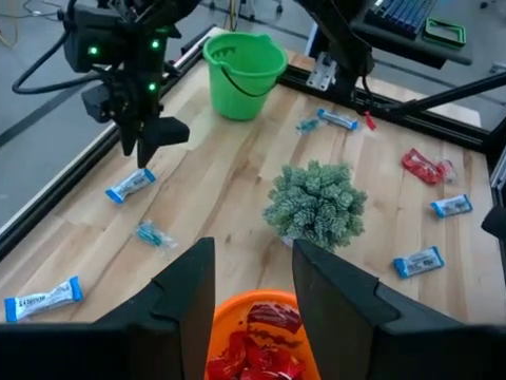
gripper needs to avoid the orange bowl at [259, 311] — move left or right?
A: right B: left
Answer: B: left
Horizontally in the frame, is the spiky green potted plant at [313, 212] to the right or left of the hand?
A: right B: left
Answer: A: right
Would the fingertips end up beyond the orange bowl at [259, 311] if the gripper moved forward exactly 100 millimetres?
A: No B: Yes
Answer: A: No
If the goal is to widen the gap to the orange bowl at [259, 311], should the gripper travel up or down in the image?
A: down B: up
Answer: B: up
